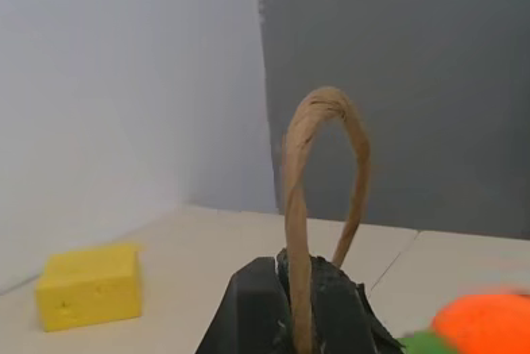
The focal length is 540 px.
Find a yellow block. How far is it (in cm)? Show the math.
Location: (86, 287)
Endpoints: (37, 295), (139, 278)
Size in pixels = √((139 − 37)² + (295 − 278)²) = 103 px
Actual size ≈ 10.1 cm
Distance = focal length × actual size ÷ size in pixels = 540 × 10.1 ÷ 103 = 53.0 cm
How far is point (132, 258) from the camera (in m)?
0.565
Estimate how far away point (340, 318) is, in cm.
6.9
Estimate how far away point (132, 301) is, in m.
0.540
